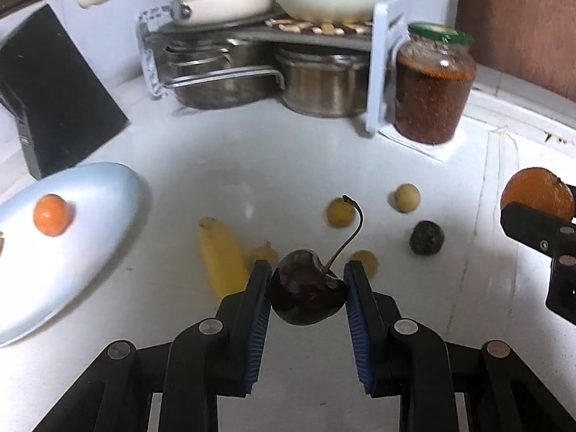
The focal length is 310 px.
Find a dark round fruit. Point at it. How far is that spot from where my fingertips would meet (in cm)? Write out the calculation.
Where the fingertips would meet: at (306, 270), depth ≈ 13.1 cm
Dark round fruit: at (426, 236), depth ≈ 23.8 cm
Ahead = object depth - fingertip depth = 23.8 - 13.1 = 10.7 cm
Right of the fingertips ≈ 9.7 cm
Down from the fingertips ≈ 0.3 cm
Straight-line distance = √(ahead² + right² + down²) = √(10.7² + 9.7² + 0.3²) = 14.4 cm
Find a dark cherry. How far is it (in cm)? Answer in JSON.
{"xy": [305, 294], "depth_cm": 10.5}
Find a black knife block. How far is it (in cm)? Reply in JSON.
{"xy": [49, 94], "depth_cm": 28.1}
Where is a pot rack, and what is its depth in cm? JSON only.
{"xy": [261, 50], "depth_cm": 42.2}
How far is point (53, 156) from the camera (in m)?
0.315
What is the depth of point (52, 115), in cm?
29.5
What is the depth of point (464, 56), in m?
0.308
